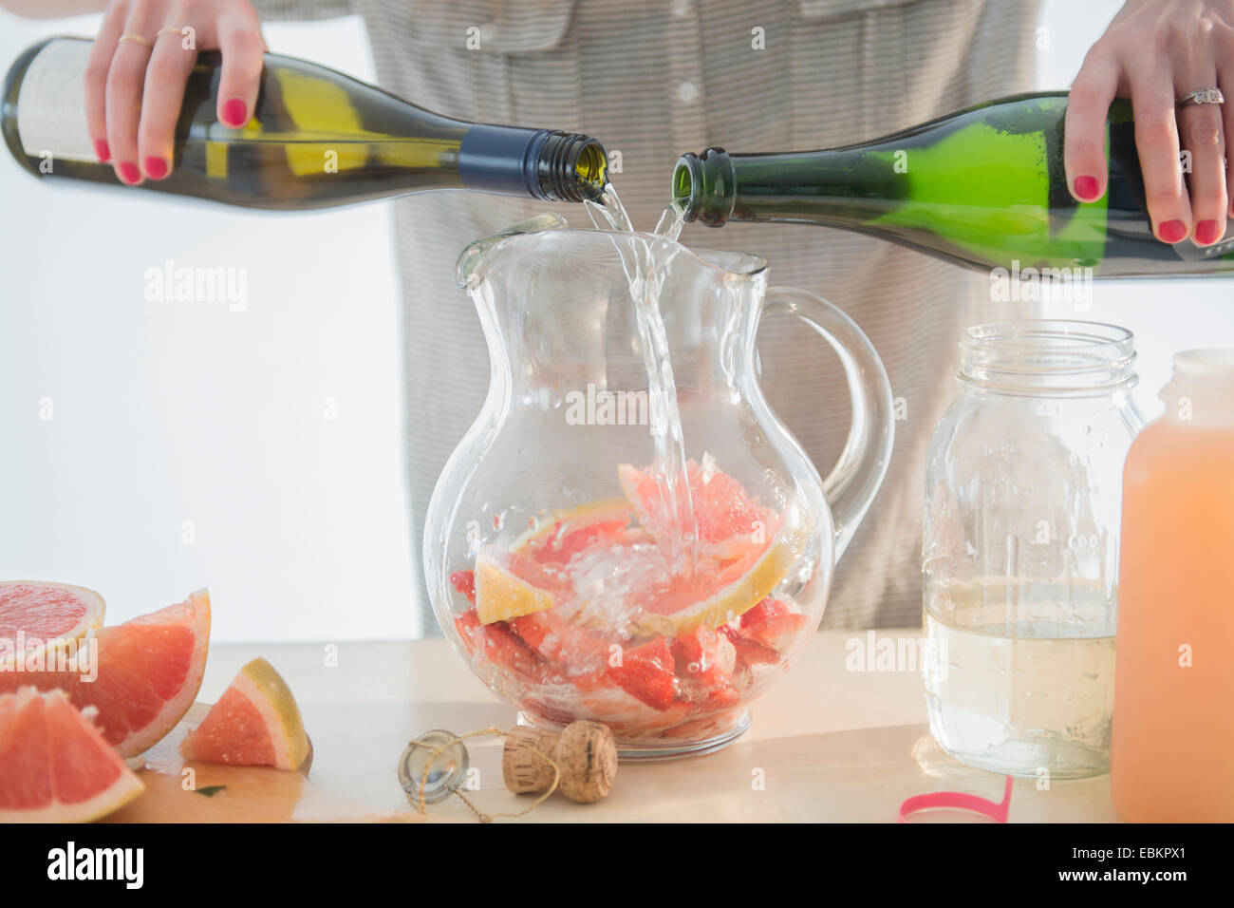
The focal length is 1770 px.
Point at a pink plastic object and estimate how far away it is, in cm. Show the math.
Location: (958, 804)
Endpoints: (900, 805), (1010, 803)
Size in the image = sqrt((1010 - 900)^2 + (805 - 803)^2) = 110 px
Actual size ≈ 4.3 cm
Distance = focal length * actual size / size in the image = 1770 * 4.3 / 110 = 69.2 cm
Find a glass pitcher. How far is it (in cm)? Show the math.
Location: (640, 485)
Endpoints: (640, 234), (640, 756)
Size in the image = 756 - 234 = 522 px
Actual size ≈ 21.6 cm
Distance = focal length * actual size / size in the image = 1770 * 21.6 / 522 = 73.2 cm
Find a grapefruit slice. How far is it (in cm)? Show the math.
Location: (731, 582)
Endpoints: (667, 617), (809, 538)
Size in the image = sqrt((809 - 667)^2 + (617 - 538)^2) = 162 px
Actual size ≈ 6.6 cm
Distance = focal length * actual size / size in the image = 1770 * 6.6 / 162 = 72.1 cm
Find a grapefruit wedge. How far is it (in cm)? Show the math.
Location: (708, 508)
Endpoints: (617, 480), (769, 530)
Size in the image = sqrt((769 - 617)^2 + (530 - 480)^2) = 160 px
Actual size ≈ 6.6 cm
Distance = focal length * actual size / size in the image = 1770 * 6.6 / 160 = 73.0 cm
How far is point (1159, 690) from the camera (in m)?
0.668
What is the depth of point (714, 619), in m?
0.712
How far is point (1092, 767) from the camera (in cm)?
72.2
